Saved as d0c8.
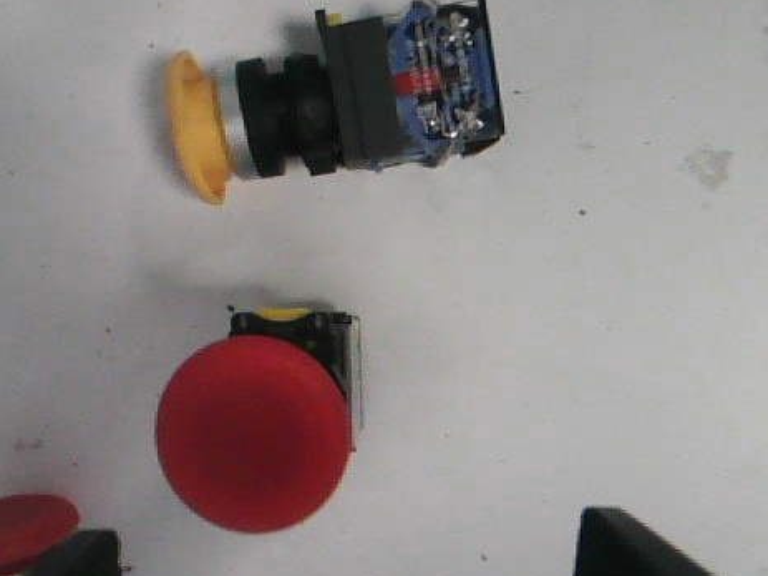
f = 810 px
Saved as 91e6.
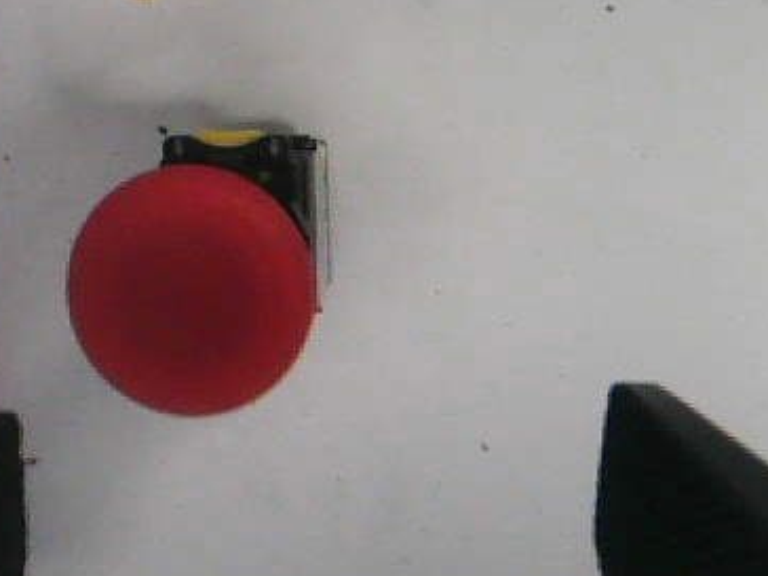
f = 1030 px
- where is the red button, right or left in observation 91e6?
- Left.
